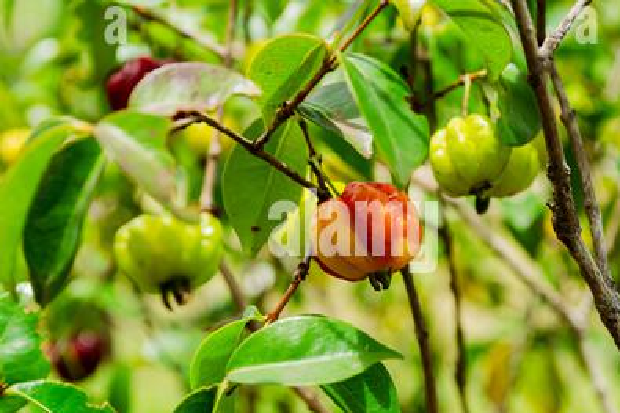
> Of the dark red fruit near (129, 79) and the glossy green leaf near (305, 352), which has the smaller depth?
The glossy green leaf.
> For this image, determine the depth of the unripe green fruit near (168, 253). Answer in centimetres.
The depth is 39.8 centimeters.
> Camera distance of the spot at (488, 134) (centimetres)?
I'd estimate 39.4 centimeters.
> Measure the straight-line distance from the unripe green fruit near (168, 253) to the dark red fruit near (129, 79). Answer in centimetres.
The distance is about 9.3 centimeters.
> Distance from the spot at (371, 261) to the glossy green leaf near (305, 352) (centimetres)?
Around 3.6 centimeters, point to point.
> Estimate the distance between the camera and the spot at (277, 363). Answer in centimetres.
It's about 33.9 centimeters away.
